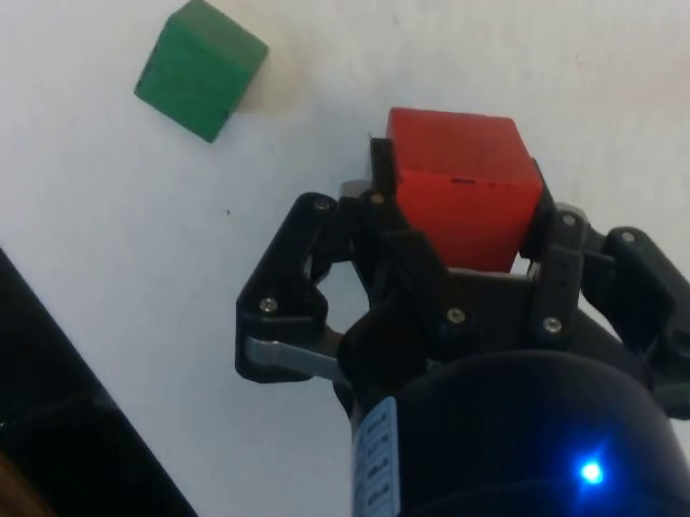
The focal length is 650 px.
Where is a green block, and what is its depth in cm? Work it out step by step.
Pixel: (205, 61)
Edges: (169, 116), (229, 20)
Size in pixels = sqrt((229 - 169)^2 + (116 - 20)^2) = 113 px
True size: about 6.4 cm
Distance from the camera = focal length * true size / size in pixels = 650 * 6.4 / 113 = 36.8 cm
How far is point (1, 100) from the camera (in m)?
0.422
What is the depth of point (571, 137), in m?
0.396
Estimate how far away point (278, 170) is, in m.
0.428
